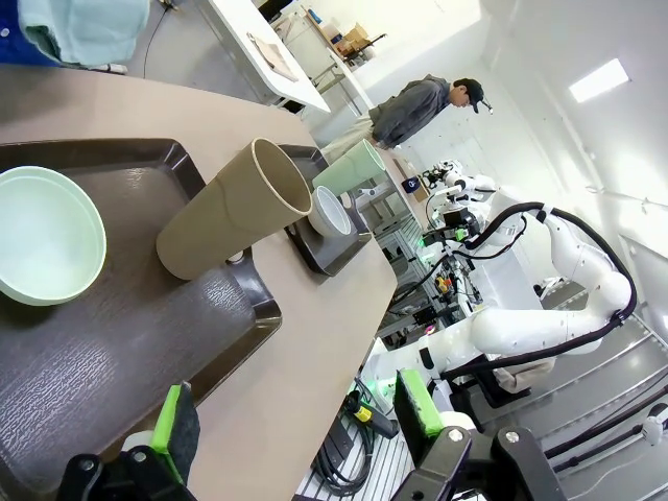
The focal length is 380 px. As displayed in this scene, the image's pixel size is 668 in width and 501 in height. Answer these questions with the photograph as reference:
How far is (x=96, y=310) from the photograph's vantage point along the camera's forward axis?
289mm

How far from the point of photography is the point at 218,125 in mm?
649

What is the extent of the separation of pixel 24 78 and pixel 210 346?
1.272 ft

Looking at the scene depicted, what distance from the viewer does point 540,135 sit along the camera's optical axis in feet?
14.36

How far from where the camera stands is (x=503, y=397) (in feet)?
9.21

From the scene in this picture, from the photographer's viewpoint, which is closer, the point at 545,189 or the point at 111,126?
the point at 111,126

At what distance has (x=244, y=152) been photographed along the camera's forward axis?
0.33 metres

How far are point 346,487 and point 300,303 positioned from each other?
38.9cm

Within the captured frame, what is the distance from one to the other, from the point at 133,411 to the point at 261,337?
0.620 feet

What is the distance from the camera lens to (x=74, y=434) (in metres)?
0.21

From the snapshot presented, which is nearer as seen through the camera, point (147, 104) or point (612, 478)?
point (147, 104)

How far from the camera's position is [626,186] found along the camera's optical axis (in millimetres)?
2735

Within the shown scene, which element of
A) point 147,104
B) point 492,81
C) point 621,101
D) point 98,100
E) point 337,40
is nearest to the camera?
point 98,100

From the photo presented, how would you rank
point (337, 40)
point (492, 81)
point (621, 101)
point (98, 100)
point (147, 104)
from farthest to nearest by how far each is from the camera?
point (492, 81) → point (337, 40) → point (621, 101) → point (147, 104) → point (98, 100)

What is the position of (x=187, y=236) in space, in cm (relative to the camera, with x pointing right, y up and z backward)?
(-13.7, 2.2, -35.8)

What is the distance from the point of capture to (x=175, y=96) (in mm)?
570

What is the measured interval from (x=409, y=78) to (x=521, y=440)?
4.60 m

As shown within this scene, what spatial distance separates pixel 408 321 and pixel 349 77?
2473 mm

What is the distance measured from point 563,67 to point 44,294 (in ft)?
12.54

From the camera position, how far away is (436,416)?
0.339 feet

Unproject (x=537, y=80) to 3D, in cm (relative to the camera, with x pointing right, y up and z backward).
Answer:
(233.2, 196.6, -342.2)

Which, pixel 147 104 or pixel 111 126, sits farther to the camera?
pixel 147 104

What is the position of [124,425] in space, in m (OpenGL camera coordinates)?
(-0.163, -0.135, -0.256)
